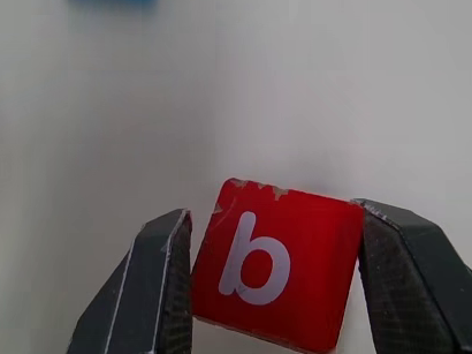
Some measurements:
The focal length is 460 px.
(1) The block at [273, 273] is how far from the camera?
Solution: 9.3 cm
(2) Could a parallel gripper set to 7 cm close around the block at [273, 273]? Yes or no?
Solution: Yes
